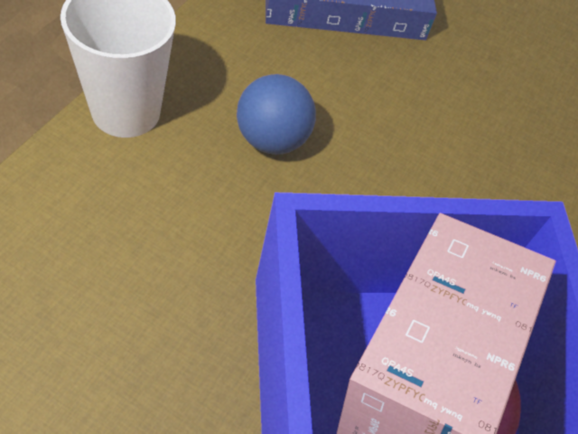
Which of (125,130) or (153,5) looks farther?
(125,130)

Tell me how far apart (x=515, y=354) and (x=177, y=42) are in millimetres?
442

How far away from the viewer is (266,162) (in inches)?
24.21

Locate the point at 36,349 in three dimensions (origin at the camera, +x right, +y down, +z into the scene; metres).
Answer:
(-0.174, 0.091, 0.500)

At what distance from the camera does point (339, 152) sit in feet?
2.075

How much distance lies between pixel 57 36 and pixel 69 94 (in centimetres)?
18.9

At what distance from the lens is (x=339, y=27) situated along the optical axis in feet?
2.333

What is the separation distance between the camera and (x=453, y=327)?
1.286ft

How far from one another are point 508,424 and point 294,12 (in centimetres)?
43.5

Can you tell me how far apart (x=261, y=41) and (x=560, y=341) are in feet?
1.314

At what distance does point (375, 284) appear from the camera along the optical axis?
0.545 meters

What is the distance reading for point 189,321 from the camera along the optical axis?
526mm

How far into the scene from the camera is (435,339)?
386 millimetres

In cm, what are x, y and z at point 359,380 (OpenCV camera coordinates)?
(3.7, 8.4, 36.6)

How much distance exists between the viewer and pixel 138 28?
58.5 centimetres

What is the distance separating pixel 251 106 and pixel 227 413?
0.239 m

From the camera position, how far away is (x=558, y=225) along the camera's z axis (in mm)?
471

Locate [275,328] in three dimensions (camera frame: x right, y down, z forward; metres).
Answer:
(-0.008, 0.068, 0.436)

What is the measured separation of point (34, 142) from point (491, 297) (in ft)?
1.277
